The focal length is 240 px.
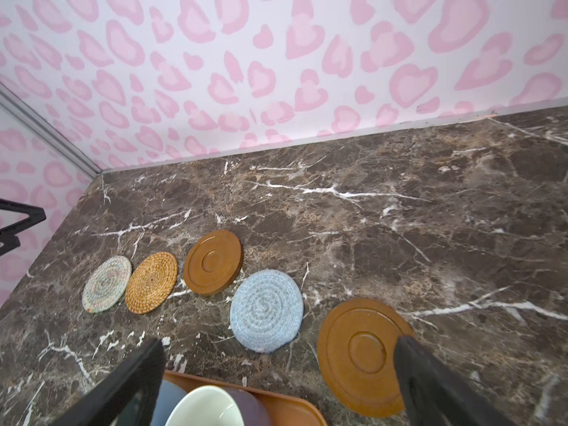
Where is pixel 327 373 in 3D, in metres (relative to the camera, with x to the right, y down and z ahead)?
(0.048, 0.169, 0.269)

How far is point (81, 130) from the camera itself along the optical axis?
64.1 cm

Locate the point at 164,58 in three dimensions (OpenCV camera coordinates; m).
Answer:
(-0.229, -0.278, 0.454)

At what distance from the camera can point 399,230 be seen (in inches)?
13.51

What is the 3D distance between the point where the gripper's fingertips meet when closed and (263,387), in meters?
0.24

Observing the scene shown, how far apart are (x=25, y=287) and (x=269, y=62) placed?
2.331ft

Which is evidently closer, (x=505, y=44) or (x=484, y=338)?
(x=484, y=338)

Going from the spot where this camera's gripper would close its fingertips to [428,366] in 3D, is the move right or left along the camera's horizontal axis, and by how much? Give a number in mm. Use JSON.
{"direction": "right", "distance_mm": 48}

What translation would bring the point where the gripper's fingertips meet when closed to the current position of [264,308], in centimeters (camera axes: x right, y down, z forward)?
(-2.4, 7.4, 23.9)

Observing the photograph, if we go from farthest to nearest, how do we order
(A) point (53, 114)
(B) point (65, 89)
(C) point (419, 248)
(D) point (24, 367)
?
(A) point (53, 114), (B) point (65, 89), (D) point (24, 367), (C) point (419, 248)

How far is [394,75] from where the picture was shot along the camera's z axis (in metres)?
0.41

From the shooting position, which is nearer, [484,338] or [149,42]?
[484,338]

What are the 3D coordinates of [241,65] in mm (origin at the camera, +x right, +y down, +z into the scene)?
(-79, -255, 443)

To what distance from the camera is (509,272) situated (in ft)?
0.91

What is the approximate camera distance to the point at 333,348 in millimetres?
281

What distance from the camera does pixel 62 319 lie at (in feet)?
1.46

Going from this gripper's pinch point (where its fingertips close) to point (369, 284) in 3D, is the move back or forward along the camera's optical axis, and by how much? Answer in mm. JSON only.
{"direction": "forward", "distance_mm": 221}

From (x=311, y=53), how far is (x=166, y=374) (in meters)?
0.51

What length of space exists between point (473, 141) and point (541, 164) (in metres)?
0.08

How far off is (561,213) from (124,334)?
0.63m

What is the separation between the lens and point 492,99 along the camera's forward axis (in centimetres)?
41.9

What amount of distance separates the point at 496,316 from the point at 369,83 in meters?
0.37

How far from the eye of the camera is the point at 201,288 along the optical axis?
1.230ft

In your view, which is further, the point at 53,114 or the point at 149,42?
the point at 53,114

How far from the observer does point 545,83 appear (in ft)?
1.27

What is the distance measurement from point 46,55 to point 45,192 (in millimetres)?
352

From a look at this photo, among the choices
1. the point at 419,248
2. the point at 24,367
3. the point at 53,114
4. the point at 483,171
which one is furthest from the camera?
the point at 53,114
